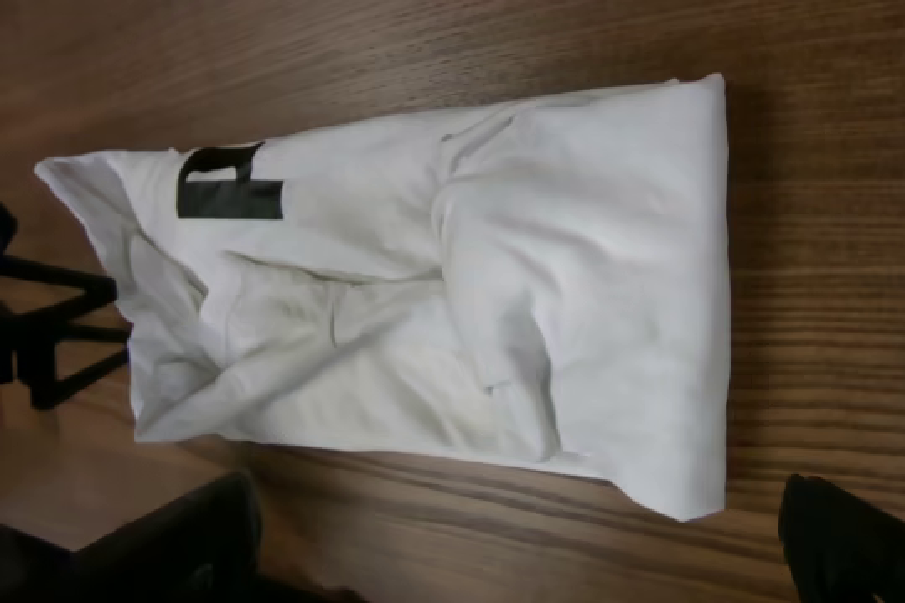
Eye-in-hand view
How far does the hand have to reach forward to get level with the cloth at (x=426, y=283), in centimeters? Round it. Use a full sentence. For the fingertips to be even with the cloth at (x=426, y=283), the arm must advance 17cm.
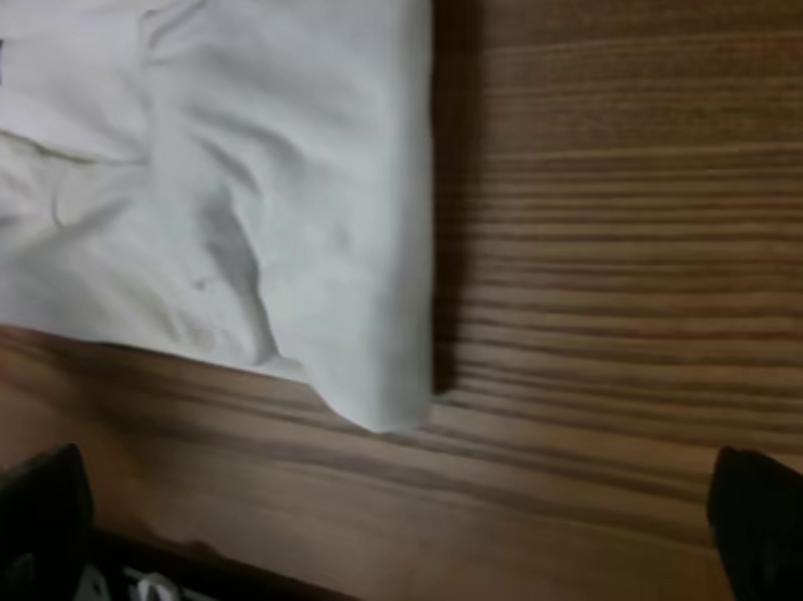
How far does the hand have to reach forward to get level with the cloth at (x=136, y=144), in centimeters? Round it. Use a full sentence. For the fingertips to be even with the cloth at (x=136, y=144), the arm must advance 21cm.
